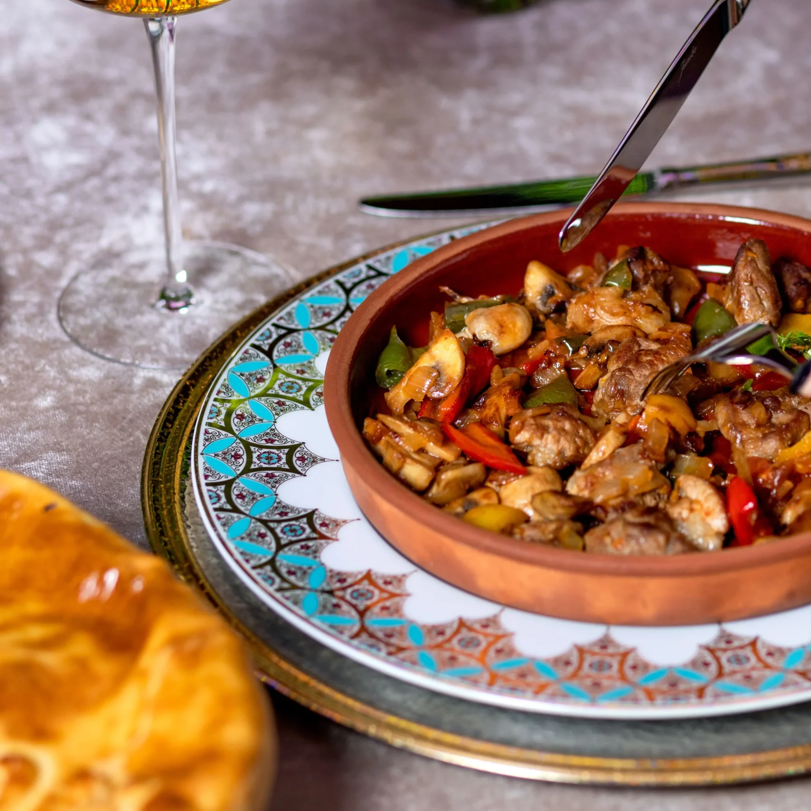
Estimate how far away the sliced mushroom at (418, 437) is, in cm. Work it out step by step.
Edges: (383, 424), (459, 449)
Actual size ≈ 2.3 cm
Size in the image = √((459 - 383)² + (449 - 424)²) = 80 px
Focal length ≈ 3010 px
Distance = focal length × actual size / size in the image = 3010 × 2.3 / 80 = 86.5 cm
